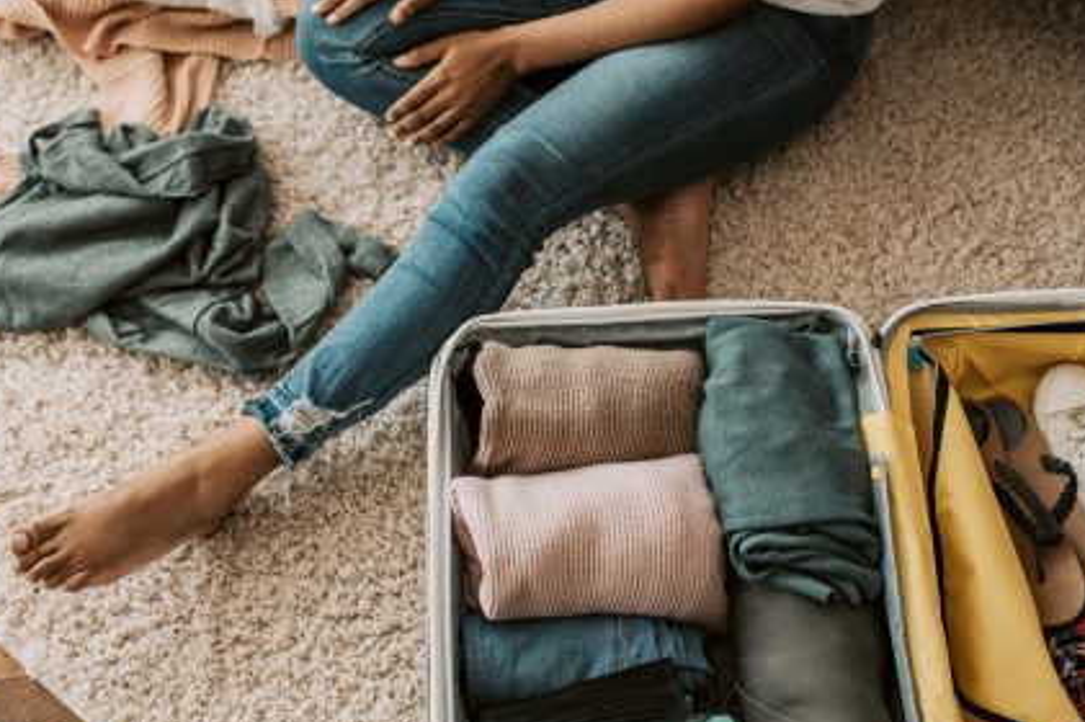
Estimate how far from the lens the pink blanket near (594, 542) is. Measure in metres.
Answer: 1.91
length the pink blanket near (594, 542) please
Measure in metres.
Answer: 0.26
